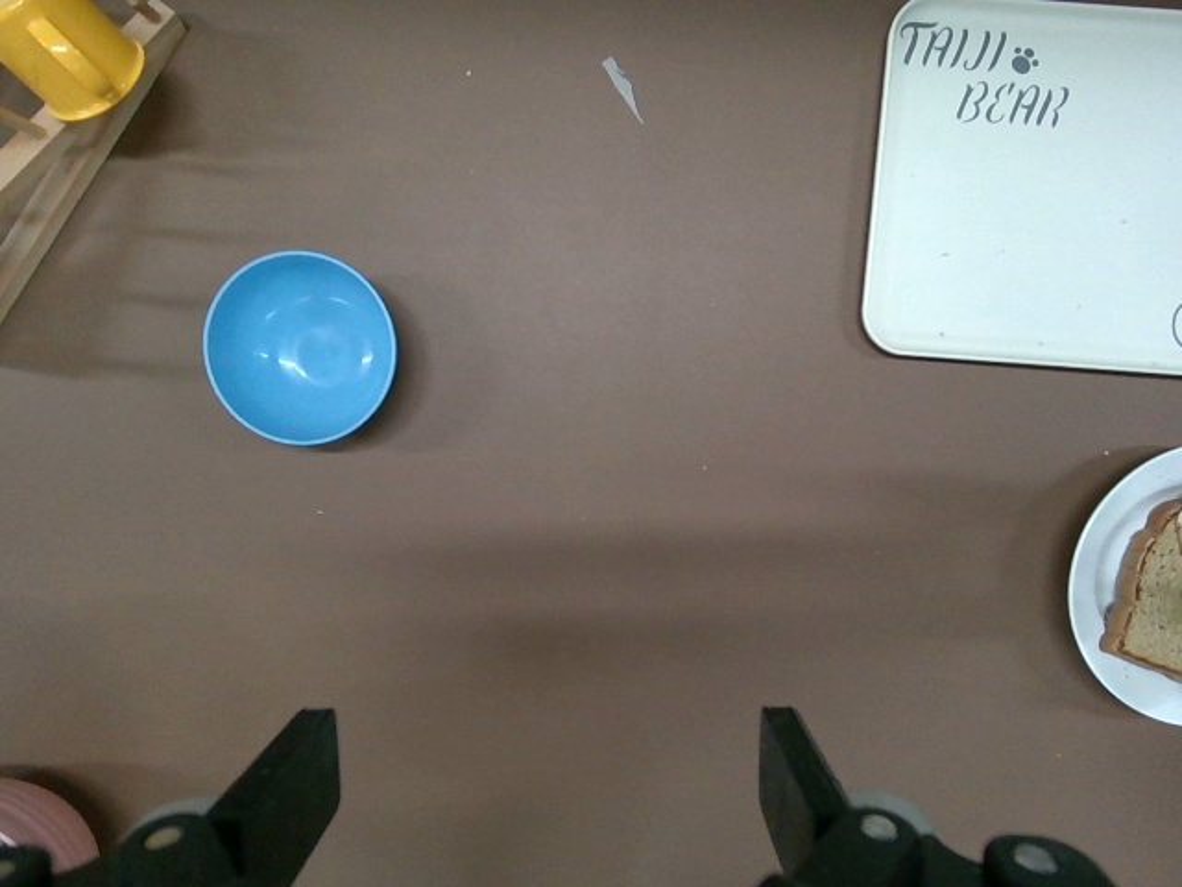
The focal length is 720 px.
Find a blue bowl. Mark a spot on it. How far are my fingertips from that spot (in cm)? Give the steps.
Where the fingertips would meet: pixel (551, 722), depth ≈ 16.4 cm
Blue bowl: pixel (301, 342), depth ≈ 53.8 cm
Ahead = object depth - fingertip depth = 53.8 - 16.4 = 37.4 cm
Right of the fingertips ≈ -21.2 cm
Down from the fingertips ≈ -14.4 cm
Straight-line distance = √(ahead² + right² + down²) = √(37.4² + (-21.2)² + (-14.4)²) = 45.3 cm
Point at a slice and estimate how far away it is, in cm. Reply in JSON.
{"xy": [1142, 632], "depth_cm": 53.1}
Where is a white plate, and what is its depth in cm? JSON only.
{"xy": [1147, 692], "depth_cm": 55.6}
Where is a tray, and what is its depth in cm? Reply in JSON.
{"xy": [1027, 204], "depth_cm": 54.3}
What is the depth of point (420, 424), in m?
0.553
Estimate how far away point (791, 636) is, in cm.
57.0
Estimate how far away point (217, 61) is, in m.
0.529
